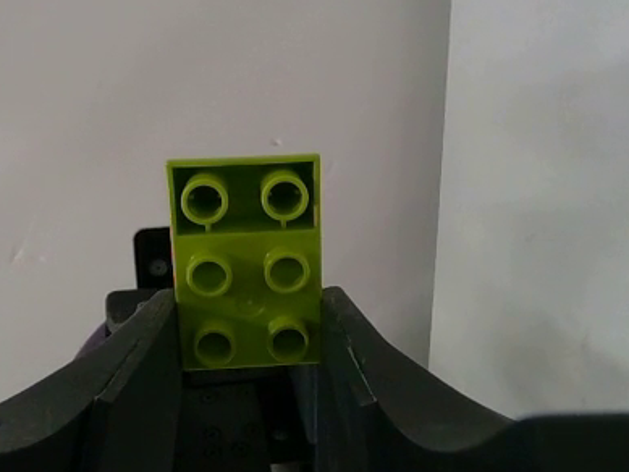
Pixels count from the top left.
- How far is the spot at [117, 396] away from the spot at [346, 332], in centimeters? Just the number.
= 4.3
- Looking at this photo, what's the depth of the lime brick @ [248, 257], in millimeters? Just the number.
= 140
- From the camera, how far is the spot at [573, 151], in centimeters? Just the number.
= 39.8
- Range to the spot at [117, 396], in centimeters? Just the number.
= 8.4
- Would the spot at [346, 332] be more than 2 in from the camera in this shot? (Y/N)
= Y
